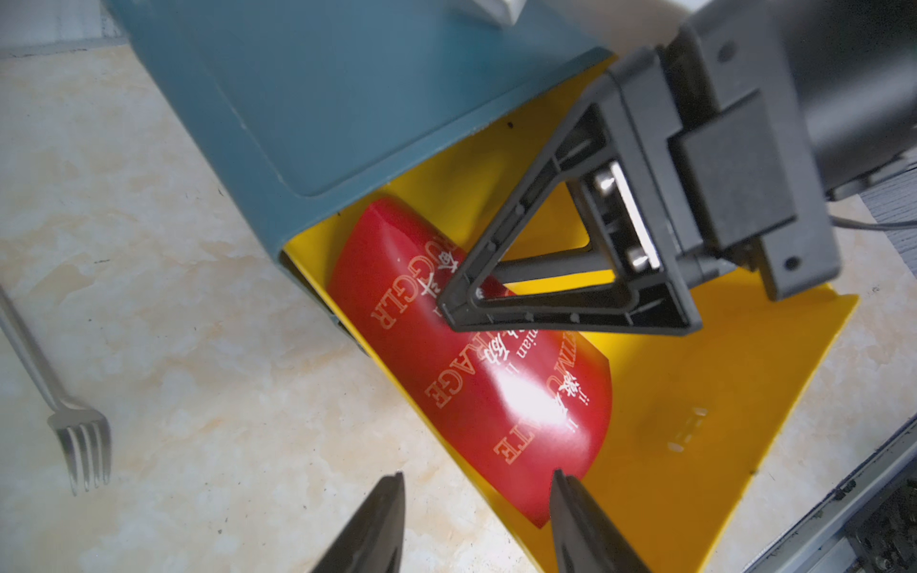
What is the lateral distance, with direction, from the gripper tips to the blue case seen at [371, 100] in cm? Roughly is fine.
Left: 3 centimetres.
Lateral shift needed to align the end effector with the open yellow drawer seen at [743, 396] in cm? Roughly is fine.
Right: 13 centimetres.
Ignoring left-right and up-down, how far ahead of the fingers along the gripper's axis is the blue case seen at [371, 100] in cm? Roughly is fine.
6 centimetres.
What's the distance between the gripper's fingertips and the red postcards seen at [446, 387] in cm? Roughly is fine.
4 centimetres.
Ignoring left-right and up-down, how far ahead of the fingers along the gripper's axis is the open yellow drawer seen at [743, 396] in cm? Roughly is fine.
5 centimetres.
